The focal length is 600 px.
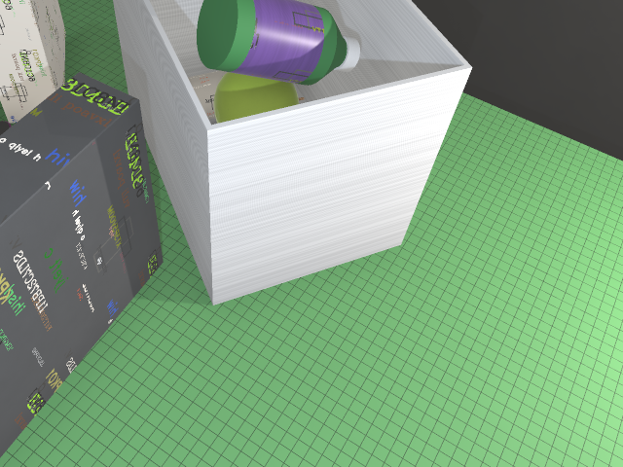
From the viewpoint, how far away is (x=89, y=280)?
45.6 centimetres

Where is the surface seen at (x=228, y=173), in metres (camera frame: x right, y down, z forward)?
(-0.058, -0.041, 0.416)

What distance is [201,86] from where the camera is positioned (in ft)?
2.133

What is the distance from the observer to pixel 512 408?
527 millimetres

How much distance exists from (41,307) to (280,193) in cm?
19.1

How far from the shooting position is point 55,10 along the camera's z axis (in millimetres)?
701

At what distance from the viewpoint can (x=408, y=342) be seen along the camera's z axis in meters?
0.552

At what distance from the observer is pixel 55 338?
1.468 feet

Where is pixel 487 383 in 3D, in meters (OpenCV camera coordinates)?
(0.152, 0.131, 0.537)

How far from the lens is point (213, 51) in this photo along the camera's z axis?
18.01 inches

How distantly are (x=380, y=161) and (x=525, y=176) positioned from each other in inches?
11.03

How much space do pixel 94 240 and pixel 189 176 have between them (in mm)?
90

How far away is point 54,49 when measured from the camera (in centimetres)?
65.5

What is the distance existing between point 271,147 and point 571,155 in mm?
454

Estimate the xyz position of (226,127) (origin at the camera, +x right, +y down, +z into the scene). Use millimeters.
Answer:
(-54, -67, 381)

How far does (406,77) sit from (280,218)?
6.35 inches

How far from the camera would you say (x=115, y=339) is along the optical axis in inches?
20.44
